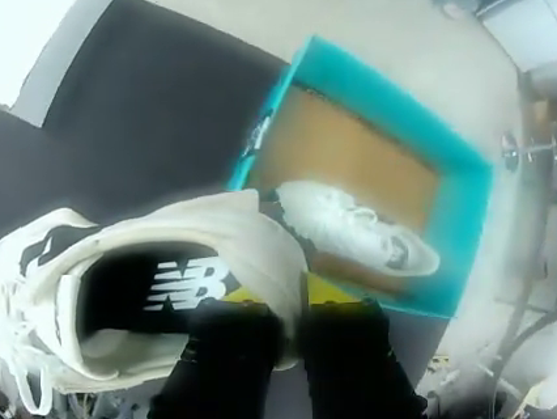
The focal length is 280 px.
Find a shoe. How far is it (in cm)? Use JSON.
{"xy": [347, 229], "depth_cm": 37.0}
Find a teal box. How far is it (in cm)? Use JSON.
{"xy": [323, 68], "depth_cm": 38.2}
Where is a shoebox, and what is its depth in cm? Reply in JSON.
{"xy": [337, 125], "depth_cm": 47.9}
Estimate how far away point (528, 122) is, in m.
2.100
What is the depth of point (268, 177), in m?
0.439
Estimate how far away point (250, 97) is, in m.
0.444
